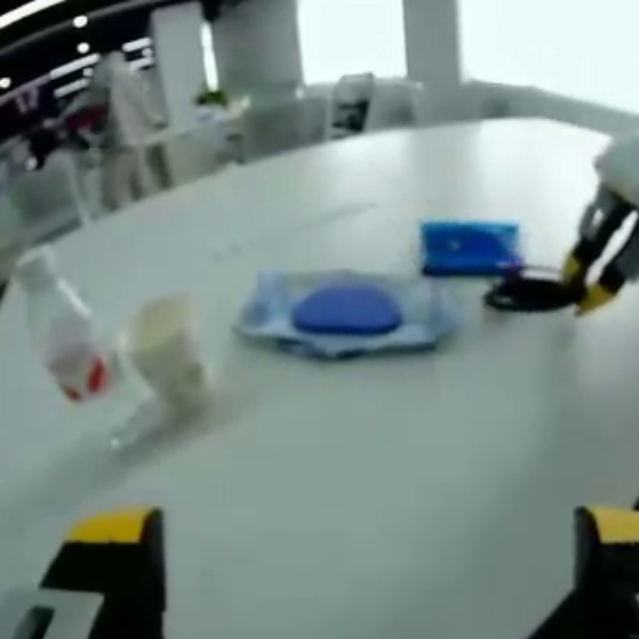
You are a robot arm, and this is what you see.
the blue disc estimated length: 105 mm
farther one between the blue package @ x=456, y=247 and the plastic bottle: The blue package
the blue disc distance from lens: 388 mm
